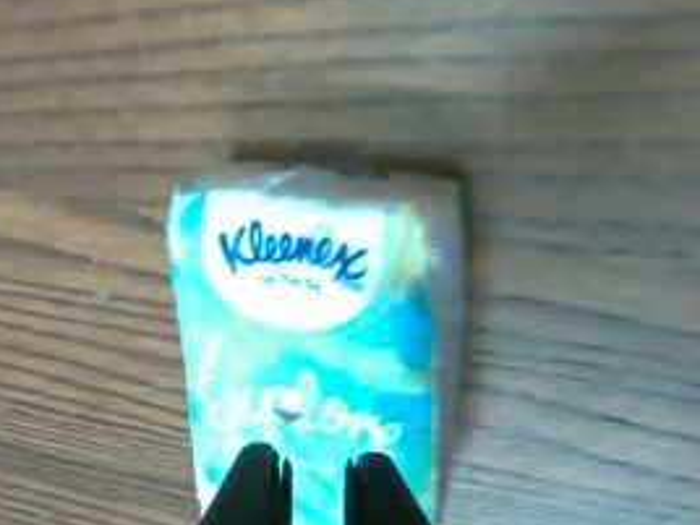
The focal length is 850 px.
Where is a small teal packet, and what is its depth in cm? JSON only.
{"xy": [314, 252], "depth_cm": 15.3}
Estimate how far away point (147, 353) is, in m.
0.206
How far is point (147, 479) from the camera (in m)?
0.217
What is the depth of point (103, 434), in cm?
21.8
